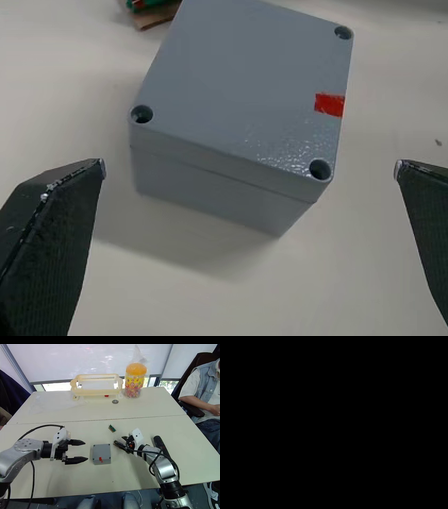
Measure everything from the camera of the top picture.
Query: Tell me if the point at 45,257 is nearer to the camera than 11 cm.
Result: yes
Query: How far is it from the point at 237,221 over to the point at 427,151?
Result: approximately 11.6 cm
Query: distance camera the flat grey lid seen at 237,77
Result: approximately 15.5 cm
Query: What's the depth of the grey box seen at 208,193 in this frame?
Result: approximately 16.8 cm
Query: Which one is deeper in the image, the point at 427,151 or the point at 237,221?
Result: the point at 427,151
Query: How much farther from the camera is the point at 135,262 than the point at 39,335?
Result: approximately 11.0 cm
